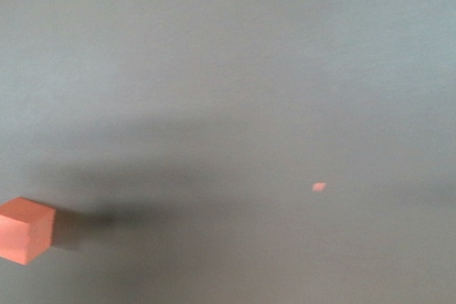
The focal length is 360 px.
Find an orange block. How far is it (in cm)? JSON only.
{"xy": [20, 224], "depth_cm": 44.3}
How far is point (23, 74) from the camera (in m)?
0.47
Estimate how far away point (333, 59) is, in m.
0.40
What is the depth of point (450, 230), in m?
0.44
